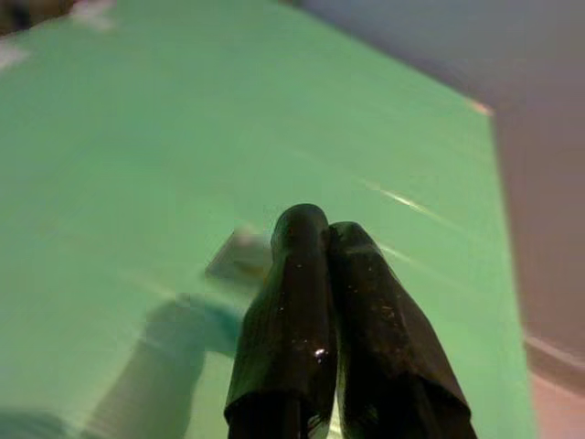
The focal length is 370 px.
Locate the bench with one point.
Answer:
(137, 137)

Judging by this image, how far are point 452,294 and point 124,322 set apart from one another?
0.621ft

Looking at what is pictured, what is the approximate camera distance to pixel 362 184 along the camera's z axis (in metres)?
0.28

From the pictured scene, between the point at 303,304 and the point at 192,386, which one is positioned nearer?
the point at 303,304

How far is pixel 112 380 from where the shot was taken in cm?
14.9

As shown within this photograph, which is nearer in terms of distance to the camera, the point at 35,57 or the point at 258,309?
the point at 258,309

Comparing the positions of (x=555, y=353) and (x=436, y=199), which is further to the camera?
(x=555, y=353)

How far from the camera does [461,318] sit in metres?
0.22

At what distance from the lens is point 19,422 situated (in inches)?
5.26

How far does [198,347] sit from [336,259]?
0.12 meters

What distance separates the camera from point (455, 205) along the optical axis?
0.30m

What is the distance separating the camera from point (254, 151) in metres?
0.27

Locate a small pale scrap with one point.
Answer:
(239,256)

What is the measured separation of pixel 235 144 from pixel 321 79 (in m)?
0.16

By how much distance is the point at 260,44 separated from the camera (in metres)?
0.40

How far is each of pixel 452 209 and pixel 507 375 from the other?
0.13m

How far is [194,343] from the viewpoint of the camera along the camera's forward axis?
0.17m

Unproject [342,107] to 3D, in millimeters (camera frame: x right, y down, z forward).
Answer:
(48, -104, 356)

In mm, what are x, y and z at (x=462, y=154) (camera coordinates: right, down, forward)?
(169, -61, 366)
